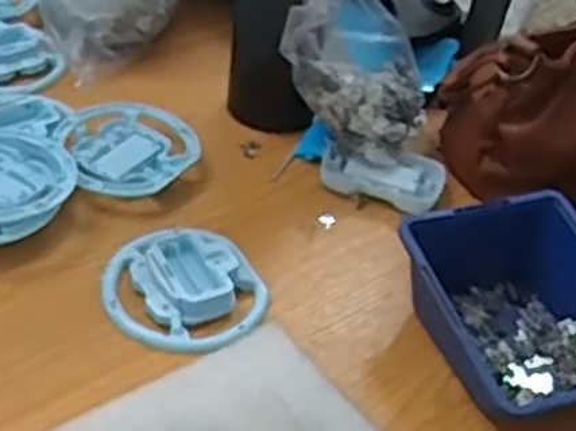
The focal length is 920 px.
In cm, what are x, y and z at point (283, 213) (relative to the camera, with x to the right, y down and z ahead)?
(-0.3, -0.1, 65.1)

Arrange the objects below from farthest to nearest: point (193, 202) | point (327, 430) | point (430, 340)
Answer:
1. point (193, 202)
2. point (430, 340)
3. point (327, 430)

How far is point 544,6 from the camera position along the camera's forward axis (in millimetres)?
2208

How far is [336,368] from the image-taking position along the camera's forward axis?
0.55 meters

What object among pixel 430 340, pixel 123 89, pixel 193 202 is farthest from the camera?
pixel 123 89

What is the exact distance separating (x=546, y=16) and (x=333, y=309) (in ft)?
5.72

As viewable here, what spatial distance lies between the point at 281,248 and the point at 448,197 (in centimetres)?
15.3

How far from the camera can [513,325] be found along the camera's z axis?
59.7 cm

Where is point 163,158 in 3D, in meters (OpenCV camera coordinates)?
(-0.090, -0.041, 0.661)

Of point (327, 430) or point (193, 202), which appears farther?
point (193, 202)

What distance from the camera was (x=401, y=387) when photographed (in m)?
0.55

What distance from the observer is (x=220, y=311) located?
56.3cm

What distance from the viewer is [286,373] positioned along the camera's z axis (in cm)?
53.7

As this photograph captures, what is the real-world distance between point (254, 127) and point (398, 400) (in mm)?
273

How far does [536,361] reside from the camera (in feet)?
1.84

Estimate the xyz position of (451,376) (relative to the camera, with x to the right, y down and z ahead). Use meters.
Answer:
(0.098, 0.097, 0.559)

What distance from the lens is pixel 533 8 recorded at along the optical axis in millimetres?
2205

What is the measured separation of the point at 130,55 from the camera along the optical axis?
2.503 ft

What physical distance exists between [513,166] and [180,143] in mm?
238

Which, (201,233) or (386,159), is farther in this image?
(386,159)

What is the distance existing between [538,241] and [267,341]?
19.2 cm

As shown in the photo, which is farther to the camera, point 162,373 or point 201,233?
point 201,233

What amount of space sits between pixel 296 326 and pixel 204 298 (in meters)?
0.06
